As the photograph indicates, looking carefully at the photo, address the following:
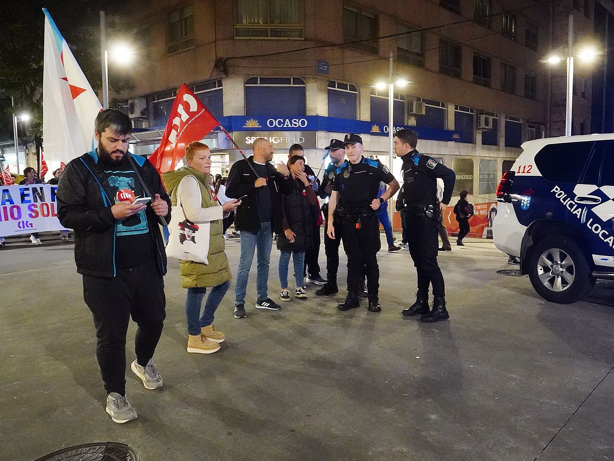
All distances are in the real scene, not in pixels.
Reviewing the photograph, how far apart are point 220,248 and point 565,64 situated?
3995cm

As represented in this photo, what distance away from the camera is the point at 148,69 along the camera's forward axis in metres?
27.1

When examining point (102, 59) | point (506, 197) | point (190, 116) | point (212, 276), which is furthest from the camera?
point (102, 59)

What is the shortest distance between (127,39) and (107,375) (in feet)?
87.8

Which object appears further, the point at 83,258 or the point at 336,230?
the point at 336,230

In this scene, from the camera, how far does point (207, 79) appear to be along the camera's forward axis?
78.4 ft

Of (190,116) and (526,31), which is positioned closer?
(190,116)

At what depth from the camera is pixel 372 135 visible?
26.0 m

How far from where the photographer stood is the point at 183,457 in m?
3.08

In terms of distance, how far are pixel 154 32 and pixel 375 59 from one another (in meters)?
11.0

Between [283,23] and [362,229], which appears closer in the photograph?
[362,229]

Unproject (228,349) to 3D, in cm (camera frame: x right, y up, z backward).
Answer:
(-73, -111, -500)

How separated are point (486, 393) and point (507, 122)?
34715 mm

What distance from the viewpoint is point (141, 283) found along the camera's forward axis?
3.62m

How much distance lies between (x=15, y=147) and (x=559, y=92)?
41811 millimetres

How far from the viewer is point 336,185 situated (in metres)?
6.40

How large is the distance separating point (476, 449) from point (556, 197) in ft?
14.4

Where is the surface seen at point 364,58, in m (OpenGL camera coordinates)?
(2.72, 8.07, -25.21)

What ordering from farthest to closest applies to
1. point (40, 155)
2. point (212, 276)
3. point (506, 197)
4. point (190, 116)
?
point (40, 155)
point (506, 197)
point (190, 116)
point (212, 276)

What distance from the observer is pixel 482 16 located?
31887 millimetres

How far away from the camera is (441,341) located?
16.9 ft

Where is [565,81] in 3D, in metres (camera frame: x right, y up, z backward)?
(18.59, 10.68, -38.31)

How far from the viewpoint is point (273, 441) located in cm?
324
